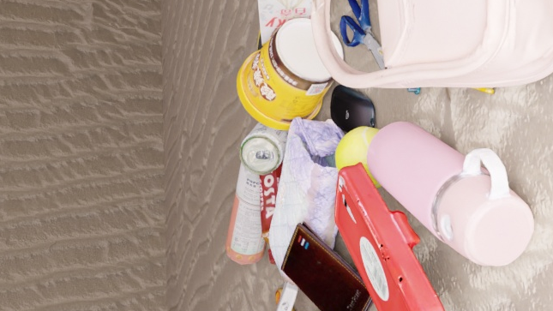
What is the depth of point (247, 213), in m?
1.26
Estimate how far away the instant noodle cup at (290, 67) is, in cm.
101.4
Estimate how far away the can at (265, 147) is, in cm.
109.1
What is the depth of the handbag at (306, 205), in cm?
99.4
